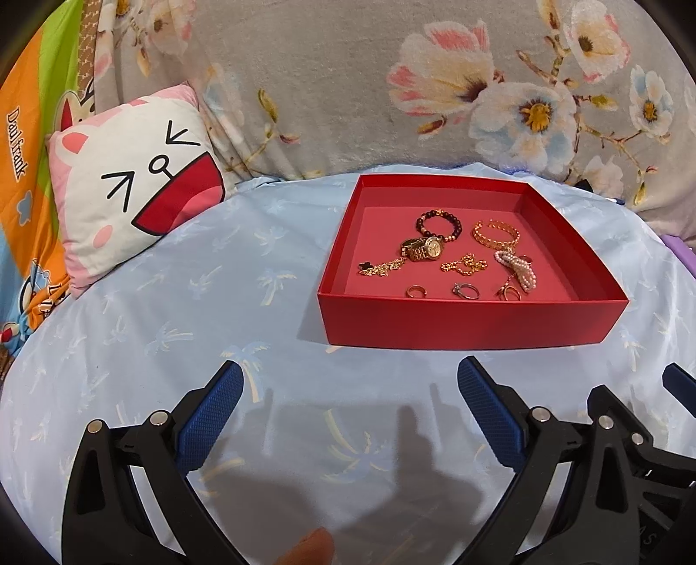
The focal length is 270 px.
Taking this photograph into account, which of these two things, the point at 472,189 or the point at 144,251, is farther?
the point at 144,251

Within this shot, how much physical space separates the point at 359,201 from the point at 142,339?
290 mm

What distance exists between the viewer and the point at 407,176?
324 mm

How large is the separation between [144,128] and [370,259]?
442 millimetres

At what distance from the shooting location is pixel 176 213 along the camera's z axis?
0.36 metres

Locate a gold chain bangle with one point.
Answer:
(496, 234)

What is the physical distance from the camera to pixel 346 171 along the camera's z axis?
0.48 metres

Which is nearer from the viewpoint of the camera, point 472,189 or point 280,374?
point 280,374

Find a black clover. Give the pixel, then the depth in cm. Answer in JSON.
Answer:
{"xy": [379, 267], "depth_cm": 24.9}

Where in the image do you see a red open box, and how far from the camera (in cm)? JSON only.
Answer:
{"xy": [470, 322], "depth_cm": 15.2}

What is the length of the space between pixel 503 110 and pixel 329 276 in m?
0.42

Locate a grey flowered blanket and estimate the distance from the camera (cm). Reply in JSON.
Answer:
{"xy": [392, 87], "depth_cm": 34.4}

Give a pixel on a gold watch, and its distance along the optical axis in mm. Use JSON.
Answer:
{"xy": [424, 249], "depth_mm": 249}

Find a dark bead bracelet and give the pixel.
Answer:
(440, 224)

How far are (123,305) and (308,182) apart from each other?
350mm

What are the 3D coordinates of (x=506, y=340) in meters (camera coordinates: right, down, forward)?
(0.109, 0.040, 0.158)

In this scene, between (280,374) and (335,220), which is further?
(335,220)

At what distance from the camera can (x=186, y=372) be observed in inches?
6.60

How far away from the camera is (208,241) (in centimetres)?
33.6

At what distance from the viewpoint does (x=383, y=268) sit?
0.25 meters

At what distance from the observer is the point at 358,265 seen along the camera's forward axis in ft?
0.85

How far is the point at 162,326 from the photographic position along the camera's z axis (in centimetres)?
20.8

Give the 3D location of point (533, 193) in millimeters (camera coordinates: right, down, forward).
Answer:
(245, -118, 278)
